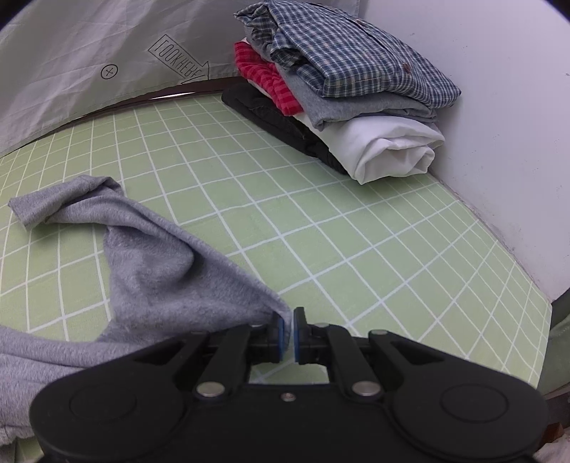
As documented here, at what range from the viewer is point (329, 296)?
0.658 feet

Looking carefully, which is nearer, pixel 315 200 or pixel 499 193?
pixel 315 200

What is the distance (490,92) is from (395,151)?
0.714 ft

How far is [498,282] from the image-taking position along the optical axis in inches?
10.26

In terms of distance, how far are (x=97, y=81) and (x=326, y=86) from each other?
0.371 m

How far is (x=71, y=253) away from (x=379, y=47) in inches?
14.36

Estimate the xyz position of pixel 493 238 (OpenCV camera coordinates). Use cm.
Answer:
(31.6, -1.4, 32.6)

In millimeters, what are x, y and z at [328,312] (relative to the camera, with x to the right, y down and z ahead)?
(28, 49, 191)

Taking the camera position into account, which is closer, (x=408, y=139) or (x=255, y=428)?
(x=255, y=428)

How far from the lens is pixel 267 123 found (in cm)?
35.0

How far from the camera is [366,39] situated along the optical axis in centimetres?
22.0

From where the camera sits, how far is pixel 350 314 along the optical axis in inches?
7.59

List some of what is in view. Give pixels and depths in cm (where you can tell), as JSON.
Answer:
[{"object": "grey sweatshirt", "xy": [150, 271], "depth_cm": 14.8}, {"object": "white wall", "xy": [499, 89]}, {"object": "green checked mat", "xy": [321, 228], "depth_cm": 24.9}]

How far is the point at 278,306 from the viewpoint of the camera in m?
0.141

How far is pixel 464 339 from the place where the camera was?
197 millimetres

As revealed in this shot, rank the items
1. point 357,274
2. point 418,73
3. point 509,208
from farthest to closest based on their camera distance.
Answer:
point 509,208 > point 418,73 > point 357,274

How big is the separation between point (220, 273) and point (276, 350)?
0.082 m

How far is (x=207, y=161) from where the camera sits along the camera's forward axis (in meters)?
0.285
